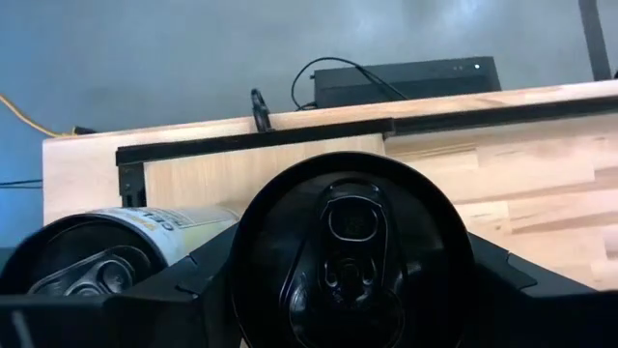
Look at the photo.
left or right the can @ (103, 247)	Left
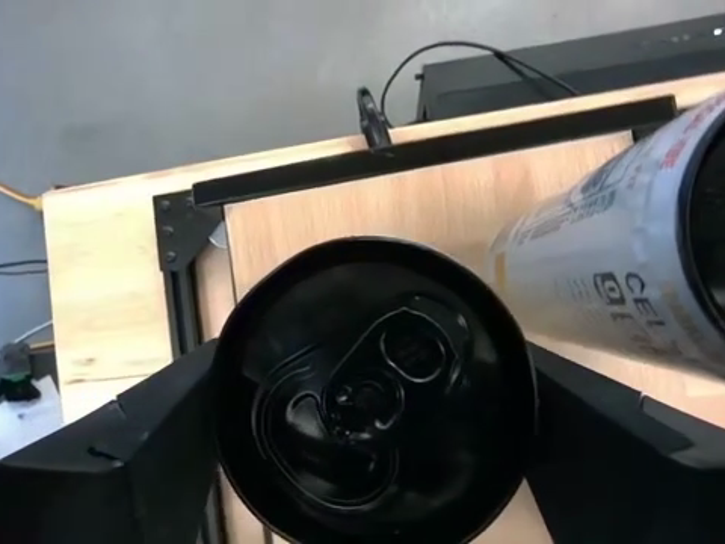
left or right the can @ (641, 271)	Right
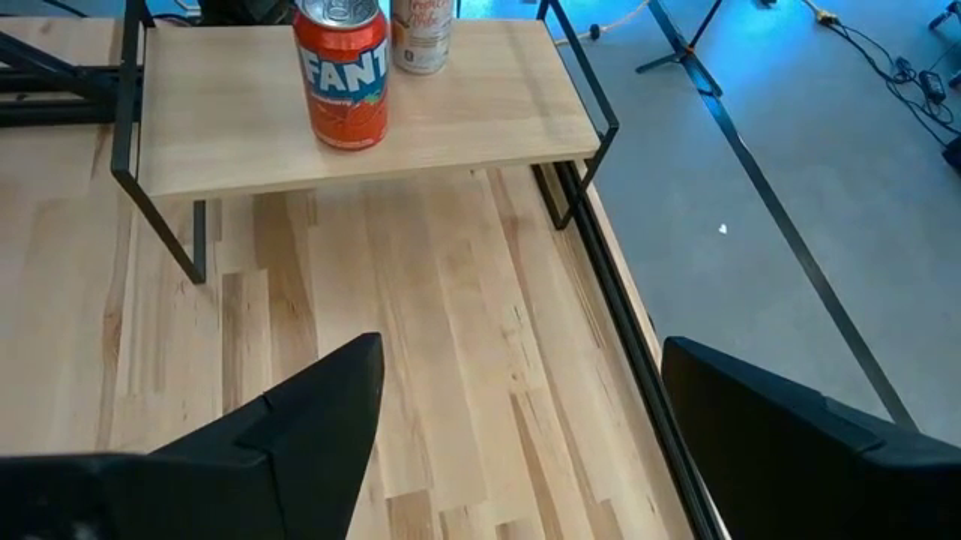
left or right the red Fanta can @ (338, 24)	Left
